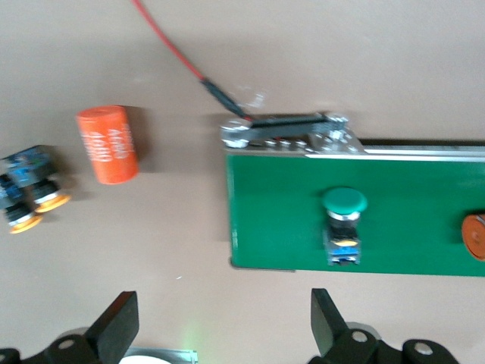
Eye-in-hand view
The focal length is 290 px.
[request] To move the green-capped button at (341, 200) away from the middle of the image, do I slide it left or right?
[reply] right
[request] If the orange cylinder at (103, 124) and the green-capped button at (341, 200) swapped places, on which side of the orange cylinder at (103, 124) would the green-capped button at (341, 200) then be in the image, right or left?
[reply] left
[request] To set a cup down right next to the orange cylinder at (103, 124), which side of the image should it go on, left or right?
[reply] left
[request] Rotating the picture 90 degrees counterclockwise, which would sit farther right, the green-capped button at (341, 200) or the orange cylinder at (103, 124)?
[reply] the green-capped button
